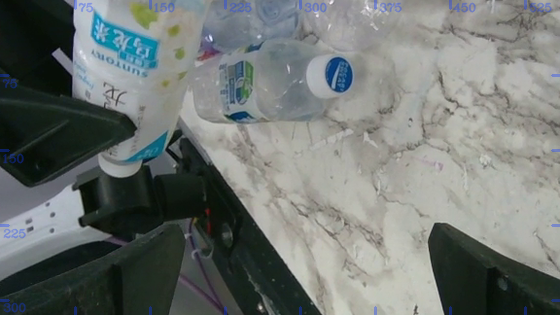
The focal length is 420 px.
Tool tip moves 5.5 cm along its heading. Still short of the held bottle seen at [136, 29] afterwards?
Yep.

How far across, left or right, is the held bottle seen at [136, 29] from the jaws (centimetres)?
Left: 8.0 cm.

